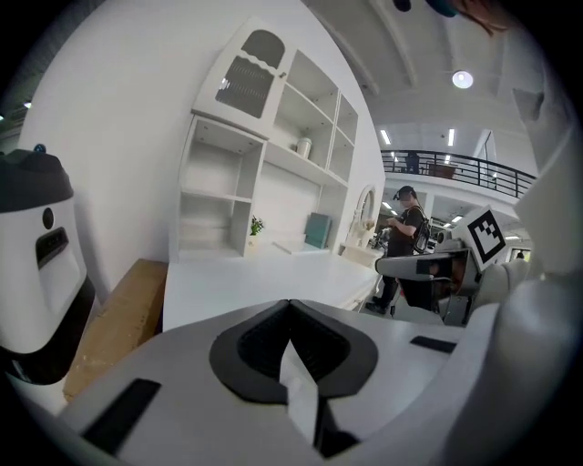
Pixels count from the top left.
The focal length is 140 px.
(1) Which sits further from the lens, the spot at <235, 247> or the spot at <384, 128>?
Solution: The spot at <384, 128>
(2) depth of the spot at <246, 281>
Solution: Around 16.2in
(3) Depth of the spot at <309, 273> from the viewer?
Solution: Around 22.9in
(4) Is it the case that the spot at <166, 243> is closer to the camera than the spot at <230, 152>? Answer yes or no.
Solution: Yes
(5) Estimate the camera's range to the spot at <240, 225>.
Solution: Around 23.2in
